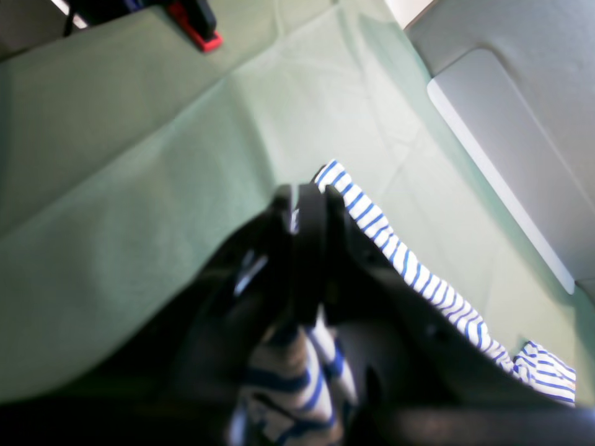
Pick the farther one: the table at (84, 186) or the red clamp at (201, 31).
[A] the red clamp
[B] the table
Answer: [A]
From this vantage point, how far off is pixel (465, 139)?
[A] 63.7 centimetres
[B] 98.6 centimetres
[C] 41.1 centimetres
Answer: [A]
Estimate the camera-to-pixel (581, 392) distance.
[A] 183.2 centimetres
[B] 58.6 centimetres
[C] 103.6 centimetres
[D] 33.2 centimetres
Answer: [B]
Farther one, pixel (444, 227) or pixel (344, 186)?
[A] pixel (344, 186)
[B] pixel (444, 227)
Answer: [B]
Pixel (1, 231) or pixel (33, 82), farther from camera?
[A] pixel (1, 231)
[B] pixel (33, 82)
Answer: [B]
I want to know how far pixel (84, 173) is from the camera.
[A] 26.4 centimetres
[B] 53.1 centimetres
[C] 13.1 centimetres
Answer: [A]
